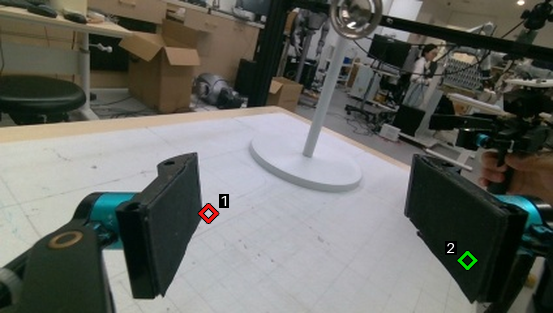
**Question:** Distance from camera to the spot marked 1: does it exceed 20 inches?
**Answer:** no

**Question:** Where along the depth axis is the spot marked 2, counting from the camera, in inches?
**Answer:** 2.9 inches

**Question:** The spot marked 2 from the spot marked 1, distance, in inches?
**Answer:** 11.1 inches

